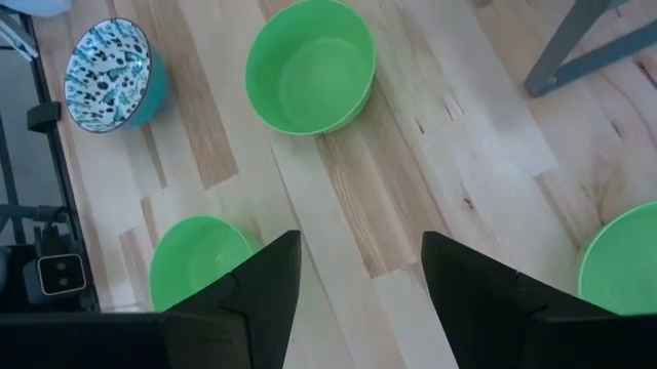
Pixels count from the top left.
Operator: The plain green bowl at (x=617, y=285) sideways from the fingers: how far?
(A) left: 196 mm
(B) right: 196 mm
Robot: B
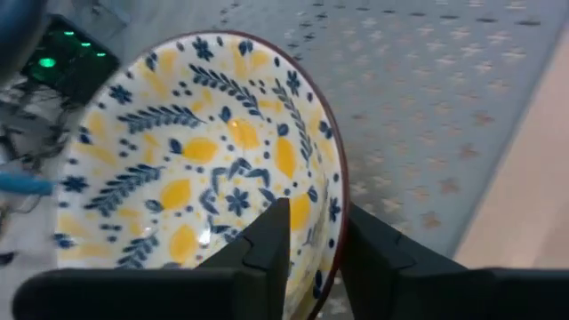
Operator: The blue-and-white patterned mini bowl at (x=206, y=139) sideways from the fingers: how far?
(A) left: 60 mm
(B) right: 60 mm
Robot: A
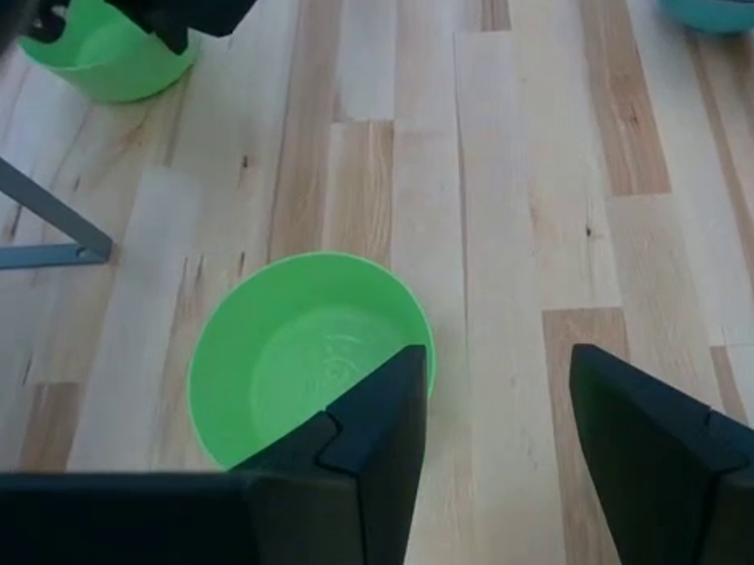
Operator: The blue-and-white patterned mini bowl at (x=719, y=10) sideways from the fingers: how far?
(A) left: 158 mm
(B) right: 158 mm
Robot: B
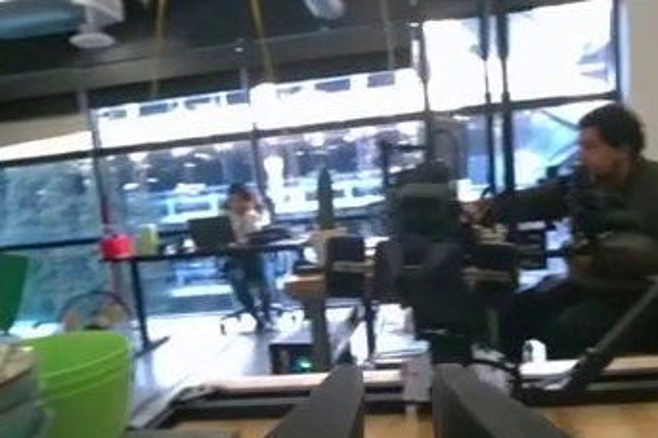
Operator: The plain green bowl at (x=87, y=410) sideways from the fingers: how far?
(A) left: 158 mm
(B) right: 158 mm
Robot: A
